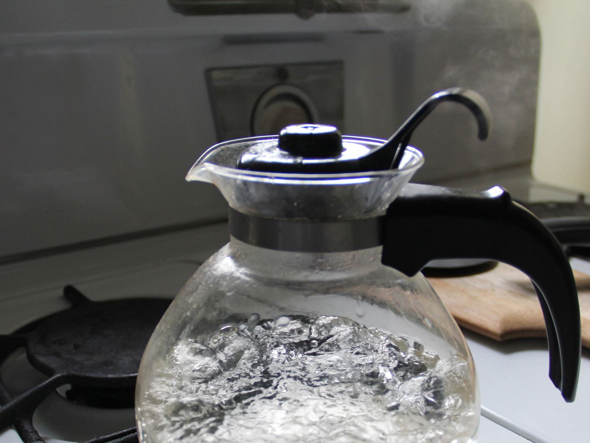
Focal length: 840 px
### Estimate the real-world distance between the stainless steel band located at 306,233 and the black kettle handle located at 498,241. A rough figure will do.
The distance is about 3 inches.

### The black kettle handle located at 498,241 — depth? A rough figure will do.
It's about 15 inches away.

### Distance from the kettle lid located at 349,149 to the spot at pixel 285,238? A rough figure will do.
Looks like 2 inches.

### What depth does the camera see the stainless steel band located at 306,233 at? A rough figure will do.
15 inches.

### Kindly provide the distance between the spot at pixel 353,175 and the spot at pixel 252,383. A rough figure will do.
Looks like 5 inches.

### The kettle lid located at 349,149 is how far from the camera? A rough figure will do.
Around 15 inches.

